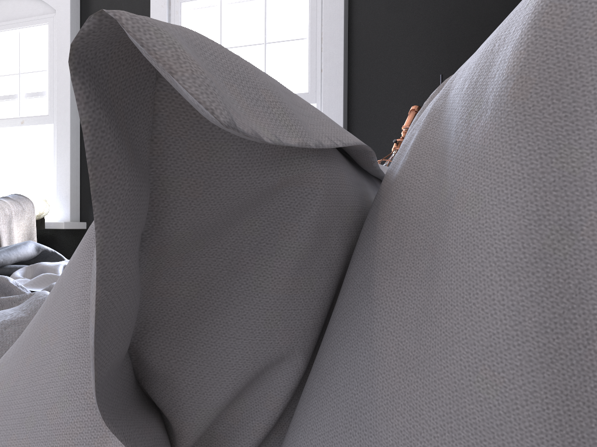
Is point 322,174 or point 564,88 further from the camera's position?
point 322,174

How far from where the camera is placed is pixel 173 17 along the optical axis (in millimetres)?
4712

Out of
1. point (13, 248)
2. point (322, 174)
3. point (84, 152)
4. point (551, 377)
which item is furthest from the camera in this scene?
point (84, 152)

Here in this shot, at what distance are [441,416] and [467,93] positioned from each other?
17cm

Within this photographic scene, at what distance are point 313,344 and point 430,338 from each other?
0.36ft

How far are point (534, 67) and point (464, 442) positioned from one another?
175 millimetres

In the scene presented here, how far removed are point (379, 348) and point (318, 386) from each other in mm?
59

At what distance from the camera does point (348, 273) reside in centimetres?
35

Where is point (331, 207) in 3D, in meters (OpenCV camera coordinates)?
(0.02, -0.02, 0.34)

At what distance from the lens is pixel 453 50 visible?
4.00 meters

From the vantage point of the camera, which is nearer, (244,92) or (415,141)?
(244,92)

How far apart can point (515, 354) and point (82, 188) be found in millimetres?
5517

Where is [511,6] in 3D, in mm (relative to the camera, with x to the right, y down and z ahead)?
(1589, -1696, 3854)

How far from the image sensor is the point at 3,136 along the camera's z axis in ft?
18.2

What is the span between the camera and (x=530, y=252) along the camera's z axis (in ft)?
0.74

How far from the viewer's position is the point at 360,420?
0.94 feet

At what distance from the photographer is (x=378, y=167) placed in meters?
0.43

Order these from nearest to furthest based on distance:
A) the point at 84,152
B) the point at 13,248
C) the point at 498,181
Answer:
the point at 498,181, the point at 13,248, the point at 84,152

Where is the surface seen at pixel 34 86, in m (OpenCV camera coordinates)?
(-2.72, -1.52, 5.31)

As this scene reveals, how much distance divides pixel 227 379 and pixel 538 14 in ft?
0.88

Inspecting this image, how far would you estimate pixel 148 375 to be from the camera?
34cm

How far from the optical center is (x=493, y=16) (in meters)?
3.90

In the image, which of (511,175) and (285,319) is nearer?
(511,175)
